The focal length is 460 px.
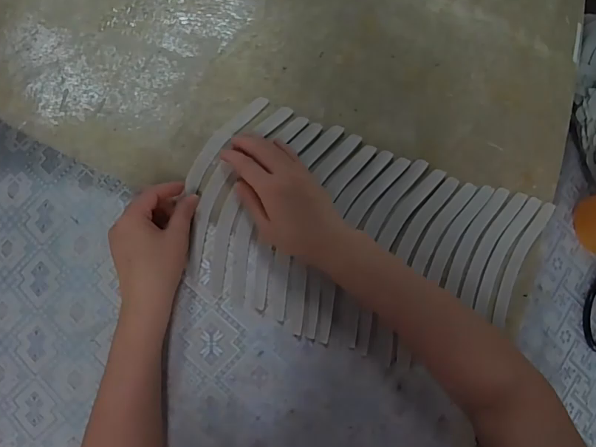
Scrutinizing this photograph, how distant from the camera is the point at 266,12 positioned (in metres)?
0.536

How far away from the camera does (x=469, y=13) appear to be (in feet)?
1.680

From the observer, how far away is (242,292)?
45.2 cm

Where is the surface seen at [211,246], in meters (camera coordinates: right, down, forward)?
(-0.088, 0.024, 0.459)

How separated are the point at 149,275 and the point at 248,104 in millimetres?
232

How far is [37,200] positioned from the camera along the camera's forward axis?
45.8 cm

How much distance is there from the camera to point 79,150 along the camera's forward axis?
0.458 m

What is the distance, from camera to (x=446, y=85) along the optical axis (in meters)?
0.515

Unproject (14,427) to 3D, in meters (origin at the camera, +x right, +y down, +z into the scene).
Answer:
(-0.294, 0.224, 0.383)

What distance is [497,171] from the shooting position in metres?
0.503

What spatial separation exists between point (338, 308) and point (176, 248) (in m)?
0.171

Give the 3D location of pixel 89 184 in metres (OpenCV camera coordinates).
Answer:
(-0.230, -0.046, 0.468)

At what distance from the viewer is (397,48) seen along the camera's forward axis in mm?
520

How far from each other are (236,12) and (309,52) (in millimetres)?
108

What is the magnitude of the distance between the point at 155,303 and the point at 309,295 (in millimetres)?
154

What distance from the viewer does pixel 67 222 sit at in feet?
1.493
